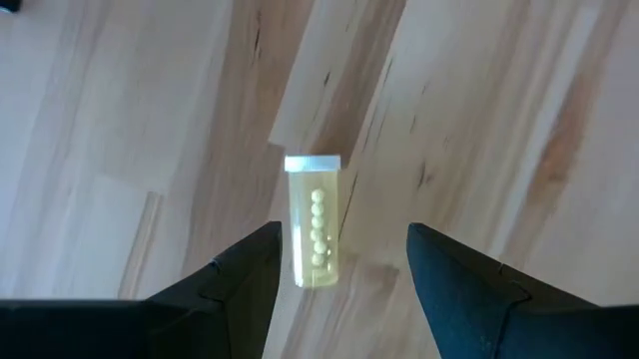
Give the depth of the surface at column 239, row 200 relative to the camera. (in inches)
7 in or so.
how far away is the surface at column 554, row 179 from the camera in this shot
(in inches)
Approximately 6 in.
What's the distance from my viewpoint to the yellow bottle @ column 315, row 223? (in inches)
Estimated at 6 in.
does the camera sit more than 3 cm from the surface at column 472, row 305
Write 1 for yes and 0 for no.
1
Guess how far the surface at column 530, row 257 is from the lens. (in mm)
The depth is 157 mm.
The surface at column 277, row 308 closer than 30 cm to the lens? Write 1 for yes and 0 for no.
1
